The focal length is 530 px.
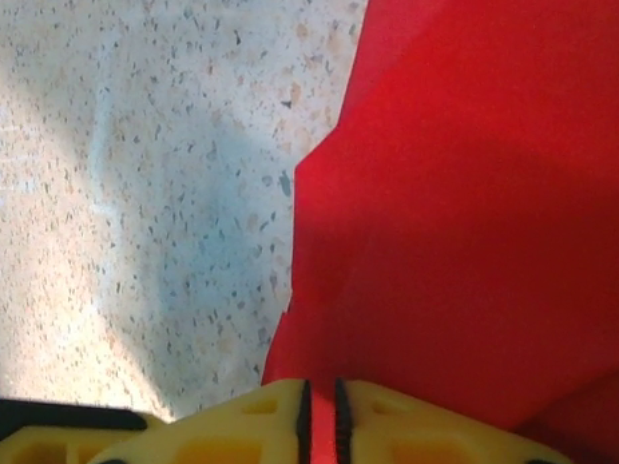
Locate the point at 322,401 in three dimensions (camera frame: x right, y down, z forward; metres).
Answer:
(0.002, 0.031, 0.096)

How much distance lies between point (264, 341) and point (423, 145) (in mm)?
66

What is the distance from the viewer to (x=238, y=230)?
12.1cm

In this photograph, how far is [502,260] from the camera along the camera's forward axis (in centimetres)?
6.6

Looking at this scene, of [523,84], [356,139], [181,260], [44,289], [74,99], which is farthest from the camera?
[44,289]

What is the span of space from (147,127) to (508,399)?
0.118m

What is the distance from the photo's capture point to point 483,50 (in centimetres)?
6.4

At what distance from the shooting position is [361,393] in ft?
0.270

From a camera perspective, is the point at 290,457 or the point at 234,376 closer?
the point at 290,457

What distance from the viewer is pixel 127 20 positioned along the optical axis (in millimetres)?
147

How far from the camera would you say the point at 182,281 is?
0.145 meters

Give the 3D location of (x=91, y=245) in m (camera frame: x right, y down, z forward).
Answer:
(-0.079, 0.005, 0.191)

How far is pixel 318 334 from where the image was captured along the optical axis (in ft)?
0.310

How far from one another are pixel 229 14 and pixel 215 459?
89 millimetres

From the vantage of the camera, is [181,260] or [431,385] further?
[181,260]

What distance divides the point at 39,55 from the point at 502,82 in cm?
20.0

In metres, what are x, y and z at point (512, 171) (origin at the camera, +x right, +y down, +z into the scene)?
(0.025, -0.007, 0.064)

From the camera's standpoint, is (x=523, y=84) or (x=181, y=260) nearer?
(x=523, y=84)

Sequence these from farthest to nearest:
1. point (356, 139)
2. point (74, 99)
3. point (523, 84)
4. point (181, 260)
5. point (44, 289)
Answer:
point (44, 289) > point (74, 99) > point (181, 260) > point (356, 139) > point (523, 84)

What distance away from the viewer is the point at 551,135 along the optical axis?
60 mm

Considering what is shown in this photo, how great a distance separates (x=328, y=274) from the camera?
91 mm

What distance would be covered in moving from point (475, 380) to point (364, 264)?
0.94 inches

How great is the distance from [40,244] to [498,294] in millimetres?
223
